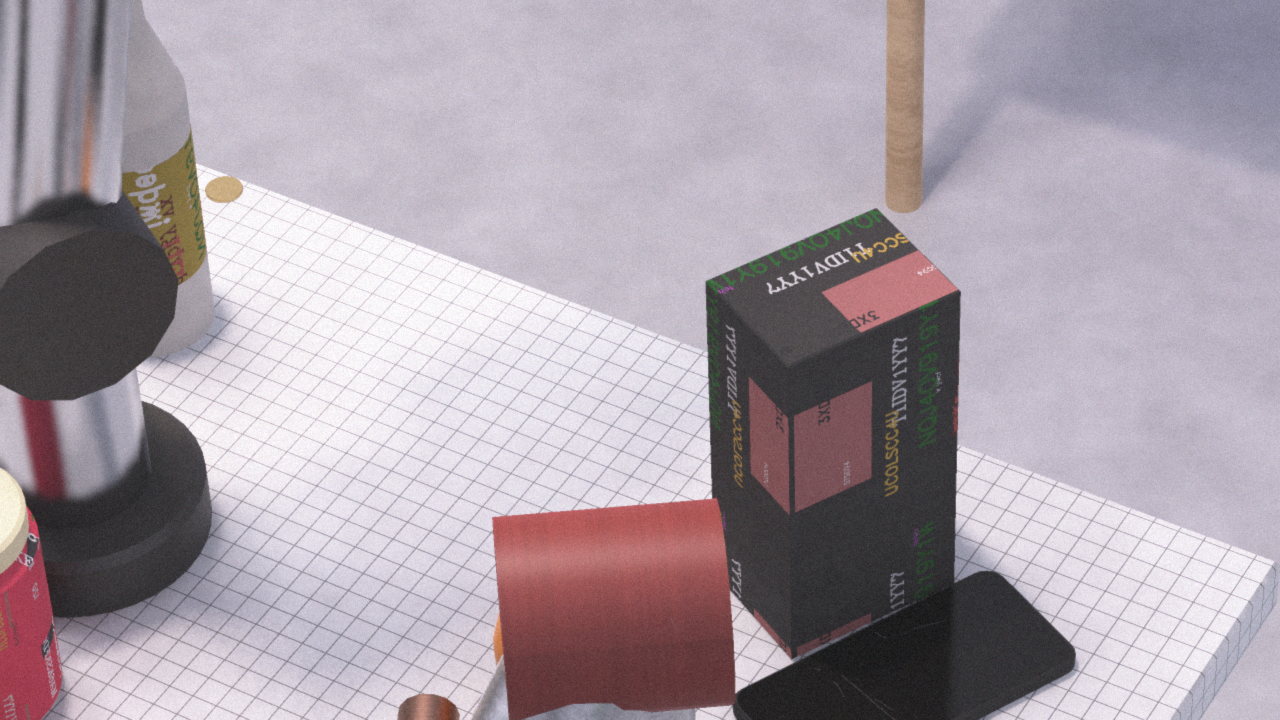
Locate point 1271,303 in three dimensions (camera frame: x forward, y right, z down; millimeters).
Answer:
(3234, 462, -41)

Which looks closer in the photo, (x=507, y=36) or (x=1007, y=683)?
(x=1007, y=683)

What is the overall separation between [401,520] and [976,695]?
11.15 inches

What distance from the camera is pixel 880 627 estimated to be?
6.372 ft

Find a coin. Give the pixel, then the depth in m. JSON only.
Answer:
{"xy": [224, 189], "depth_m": 2.185}

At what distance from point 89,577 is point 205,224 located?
27.2 cm

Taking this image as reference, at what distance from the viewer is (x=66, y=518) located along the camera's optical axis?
1.962 metres

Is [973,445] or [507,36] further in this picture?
[507,36]

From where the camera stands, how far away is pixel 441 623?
1964 mm

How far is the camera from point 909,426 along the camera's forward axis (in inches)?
74.33

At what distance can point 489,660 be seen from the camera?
1.946 metres

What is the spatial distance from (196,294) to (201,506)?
0.143m

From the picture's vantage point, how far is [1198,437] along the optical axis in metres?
3.133

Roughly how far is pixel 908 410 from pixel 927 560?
9.7 centimetres

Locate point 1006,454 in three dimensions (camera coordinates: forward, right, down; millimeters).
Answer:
(3127, 259, 67)

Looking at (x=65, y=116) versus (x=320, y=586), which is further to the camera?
(x=320, y=586)

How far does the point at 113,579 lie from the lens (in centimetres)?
195.8

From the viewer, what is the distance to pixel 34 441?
1.931 metres
